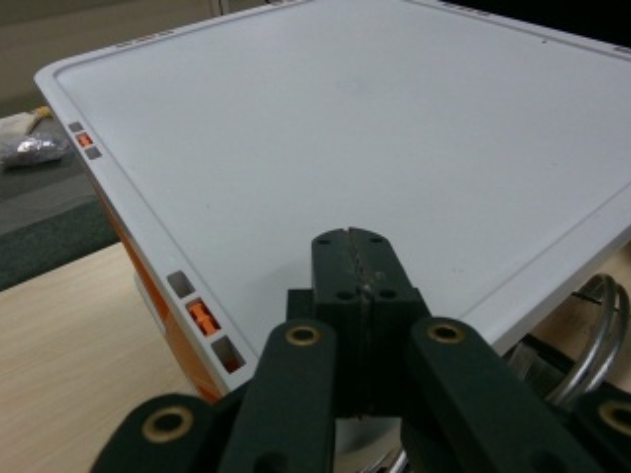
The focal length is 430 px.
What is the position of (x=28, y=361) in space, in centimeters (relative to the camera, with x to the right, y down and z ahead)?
(-20.2, 8.8, 29.8)

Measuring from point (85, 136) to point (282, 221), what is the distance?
0.106 metres

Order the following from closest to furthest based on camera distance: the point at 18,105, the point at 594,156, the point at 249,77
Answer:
the point at 594,156, the point at 249,77, the point at 18,105

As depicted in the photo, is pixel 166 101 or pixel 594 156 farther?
pixel 166 101

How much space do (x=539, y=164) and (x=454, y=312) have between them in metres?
0.083

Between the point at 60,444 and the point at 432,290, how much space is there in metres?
0.267

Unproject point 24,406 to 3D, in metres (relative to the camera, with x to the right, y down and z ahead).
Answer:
(-0.189, 0.111, 0.274)

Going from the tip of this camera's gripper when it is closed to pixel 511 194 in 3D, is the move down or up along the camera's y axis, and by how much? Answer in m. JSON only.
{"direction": "up", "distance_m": 0.020}

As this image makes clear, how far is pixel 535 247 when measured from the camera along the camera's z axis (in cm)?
10.5

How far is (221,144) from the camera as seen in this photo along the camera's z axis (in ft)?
0.555

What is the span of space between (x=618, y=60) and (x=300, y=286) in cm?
21.3

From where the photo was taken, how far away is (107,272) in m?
0.354

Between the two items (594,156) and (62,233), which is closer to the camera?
(594,156)

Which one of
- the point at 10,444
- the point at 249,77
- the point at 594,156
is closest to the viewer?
the point at 594,156

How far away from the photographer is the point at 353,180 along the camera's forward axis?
14.2 centimetres

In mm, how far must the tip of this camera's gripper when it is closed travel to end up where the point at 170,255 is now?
48

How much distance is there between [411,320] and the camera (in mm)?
76

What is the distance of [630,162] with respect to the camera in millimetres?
144

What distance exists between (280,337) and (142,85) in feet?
0.611

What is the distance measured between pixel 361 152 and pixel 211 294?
0.089 meters

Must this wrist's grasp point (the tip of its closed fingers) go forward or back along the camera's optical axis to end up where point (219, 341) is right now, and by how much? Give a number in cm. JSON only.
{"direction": "back", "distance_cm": 2.7}

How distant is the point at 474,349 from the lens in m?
0.066

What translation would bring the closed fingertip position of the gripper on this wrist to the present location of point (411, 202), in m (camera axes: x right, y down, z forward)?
(0.020, -0.018, 0.015)

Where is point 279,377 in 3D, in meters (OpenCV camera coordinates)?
(-0.005, 0.020, 0.061)

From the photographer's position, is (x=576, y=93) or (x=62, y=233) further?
(x=62, y=233)

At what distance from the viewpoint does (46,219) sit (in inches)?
51.16

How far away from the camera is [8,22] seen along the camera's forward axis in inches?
41.96
